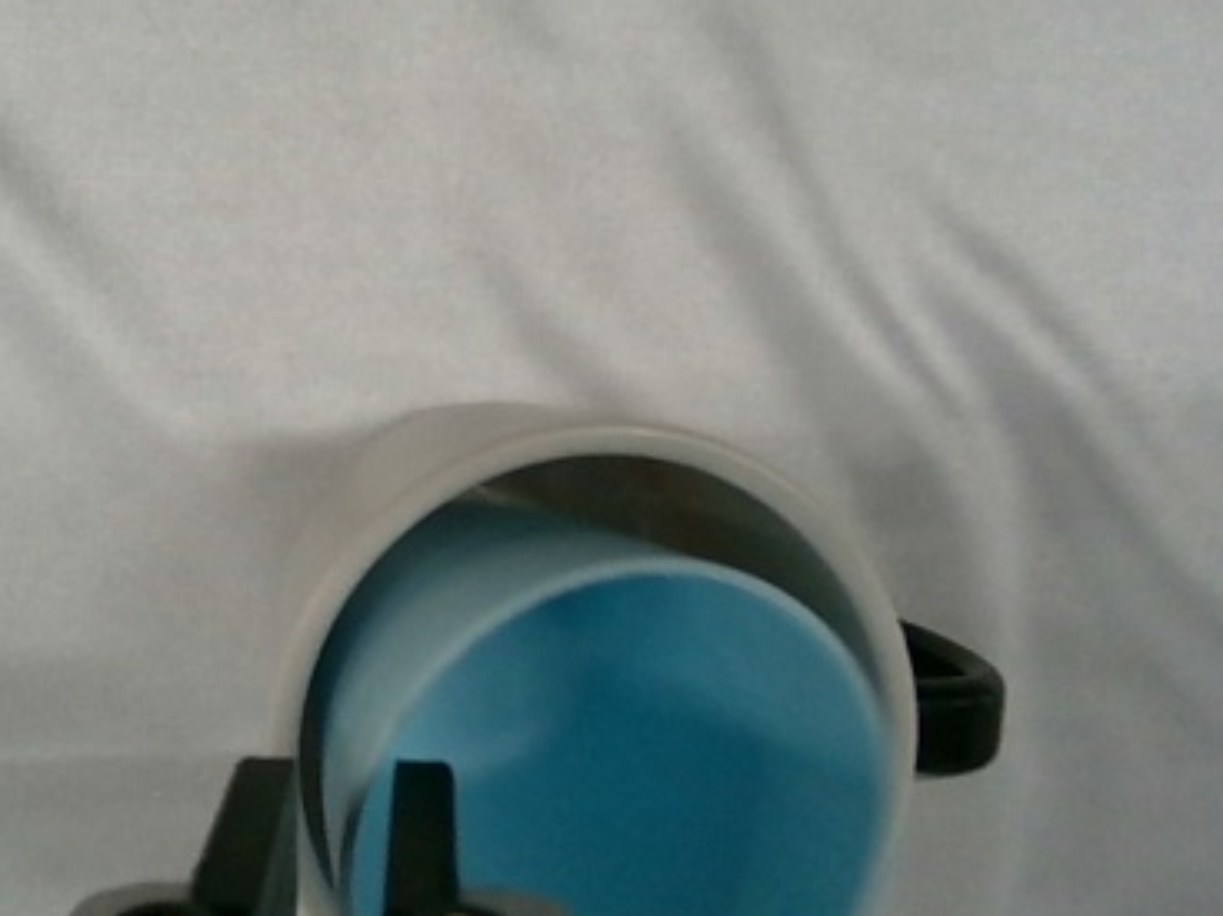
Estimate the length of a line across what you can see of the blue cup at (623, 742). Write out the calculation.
Actual span ~ 8.5 cm
Endpoints: (315, 752), (891, 735)
Span in the image = sqrt((891 - 315)**2 + (752 - 735)**2) = 576 px
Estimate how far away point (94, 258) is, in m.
0.25
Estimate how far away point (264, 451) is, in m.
0.26
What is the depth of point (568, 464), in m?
0.26
